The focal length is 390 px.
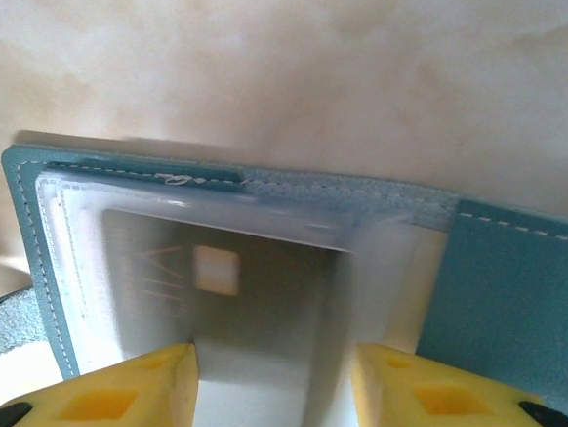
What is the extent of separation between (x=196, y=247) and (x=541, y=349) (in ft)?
0.246

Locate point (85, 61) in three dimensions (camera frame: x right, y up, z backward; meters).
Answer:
(-0.041, 0.032, -0.078)

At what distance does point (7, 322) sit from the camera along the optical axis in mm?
110

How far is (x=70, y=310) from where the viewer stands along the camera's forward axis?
10.0 cm

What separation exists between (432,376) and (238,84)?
6.7 centimetres

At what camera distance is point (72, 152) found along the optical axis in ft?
0.279

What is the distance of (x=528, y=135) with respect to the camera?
71mm

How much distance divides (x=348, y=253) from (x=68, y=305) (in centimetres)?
7.6

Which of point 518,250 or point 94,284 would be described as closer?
point 518,250

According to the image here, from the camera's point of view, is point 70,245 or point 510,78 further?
point 70,245

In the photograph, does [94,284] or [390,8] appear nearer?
[390,8]

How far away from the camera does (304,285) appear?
0.083 metres

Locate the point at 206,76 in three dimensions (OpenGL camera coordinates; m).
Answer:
(-0.015, 0.027, -0.075)

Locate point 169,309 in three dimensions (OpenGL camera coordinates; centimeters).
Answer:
(-2.8, -2.3, -9.2)

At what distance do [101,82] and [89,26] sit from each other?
0.42 inches

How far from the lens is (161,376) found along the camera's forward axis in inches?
2.82

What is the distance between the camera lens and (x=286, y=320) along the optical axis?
88 millimetres

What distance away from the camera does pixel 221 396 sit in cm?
10.1

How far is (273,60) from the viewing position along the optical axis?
0.072 metres

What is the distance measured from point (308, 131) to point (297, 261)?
0.027m

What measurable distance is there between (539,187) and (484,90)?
2.2cm
